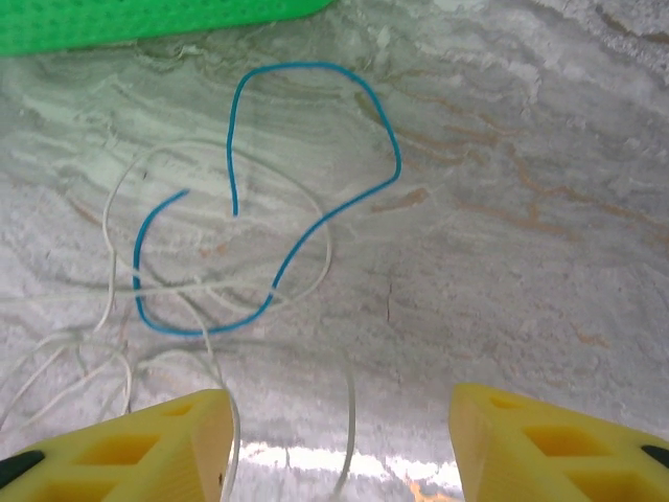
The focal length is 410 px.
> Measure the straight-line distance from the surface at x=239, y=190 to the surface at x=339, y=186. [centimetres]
Around 4.2 cm.
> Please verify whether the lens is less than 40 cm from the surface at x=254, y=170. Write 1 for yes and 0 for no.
1
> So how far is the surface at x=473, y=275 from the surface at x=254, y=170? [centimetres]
Around 10.0 cm.
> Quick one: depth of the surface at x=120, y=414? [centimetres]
Around 17.0 cm.
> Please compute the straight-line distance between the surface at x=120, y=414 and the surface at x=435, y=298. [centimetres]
Around 13.9 cm.
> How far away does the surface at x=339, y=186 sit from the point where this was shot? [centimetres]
Around 16.9 cm.
